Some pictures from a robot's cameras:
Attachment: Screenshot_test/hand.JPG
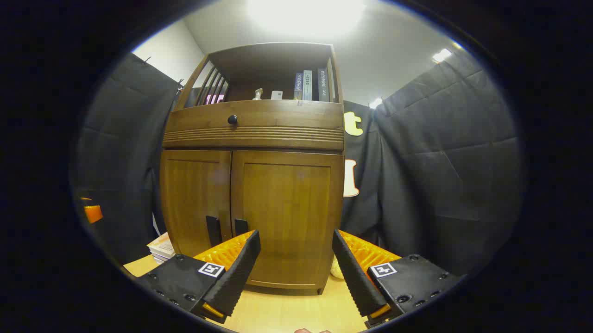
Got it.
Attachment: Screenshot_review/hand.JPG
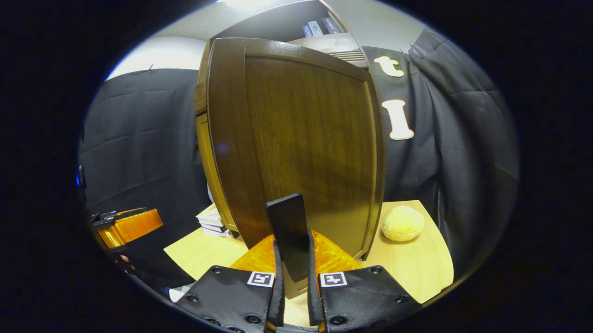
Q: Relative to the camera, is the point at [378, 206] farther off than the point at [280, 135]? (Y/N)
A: Y
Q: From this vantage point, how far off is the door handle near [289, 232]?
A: About 10.9 cm
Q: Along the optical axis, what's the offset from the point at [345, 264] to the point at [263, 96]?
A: About 3.7 cm
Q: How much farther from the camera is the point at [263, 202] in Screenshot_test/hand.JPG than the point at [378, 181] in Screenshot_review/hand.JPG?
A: 13.9 cm
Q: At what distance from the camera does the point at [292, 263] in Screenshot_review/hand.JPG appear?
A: About 11.2 cm
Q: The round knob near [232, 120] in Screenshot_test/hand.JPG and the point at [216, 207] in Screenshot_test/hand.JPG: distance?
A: About 27.5 cm
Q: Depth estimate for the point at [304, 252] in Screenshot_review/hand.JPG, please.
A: About 11.7 cm
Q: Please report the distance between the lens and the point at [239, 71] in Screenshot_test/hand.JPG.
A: About 62.4 cm
